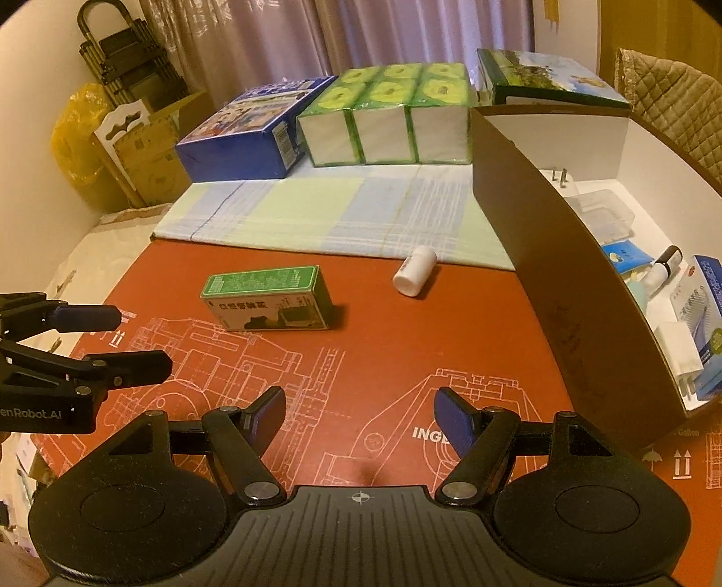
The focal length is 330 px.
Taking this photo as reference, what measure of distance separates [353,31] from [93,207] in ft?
4.860

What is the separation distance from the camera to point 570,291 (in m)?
0.199

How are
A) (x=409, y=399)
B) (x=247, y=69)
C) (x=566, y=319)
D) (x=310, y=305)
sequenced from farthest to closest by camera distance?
1. (x=247, y=69)
2. (x=310, y=305)
3. (x=409, y=399)
4. (x=566, y=319)

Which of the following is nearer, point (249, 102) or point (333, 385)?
point (333, 385)

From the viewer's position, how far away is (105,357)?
0.418 ft

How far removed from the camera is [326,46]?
111.1 cm

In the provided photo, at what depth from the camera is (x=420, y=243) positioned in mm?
347

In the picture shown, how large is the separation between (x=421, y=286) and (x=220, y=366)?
0.204 m

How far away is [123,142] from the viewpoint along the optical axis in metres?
0.979

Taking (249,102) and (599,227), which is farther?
(249,102)

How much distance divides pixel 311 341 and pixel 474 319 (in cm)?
14.7

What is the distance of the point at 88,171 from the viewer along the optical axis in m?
1.058

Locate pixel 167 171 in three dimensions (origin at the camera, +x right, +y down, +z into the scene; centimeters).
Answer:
(-73.4, -53.9, 106.1)

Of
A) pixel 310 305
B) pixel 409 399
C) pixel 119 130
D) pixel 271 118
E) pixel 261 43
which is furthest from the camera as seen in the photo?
pixel 261 43

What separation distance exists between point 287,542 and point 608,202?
0.440m

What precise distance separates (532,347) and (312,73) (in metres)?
1.580

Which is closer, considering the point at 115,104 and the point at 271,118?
the point at 271,118

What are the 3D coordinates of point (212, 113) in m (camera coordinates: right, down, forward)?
(-0.581, -0.787, 1.073)

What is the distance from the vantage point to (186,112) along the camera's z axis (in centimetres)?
92.8

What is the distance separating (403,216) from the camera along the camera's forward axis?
381 mm

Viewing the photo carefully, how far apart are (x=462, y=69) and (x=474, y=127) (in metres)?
0.292

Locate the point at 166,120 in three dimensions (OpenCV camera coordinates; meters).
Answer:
(-0.675, -0.670, 0.898)

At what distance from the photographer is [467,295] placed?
0.301m
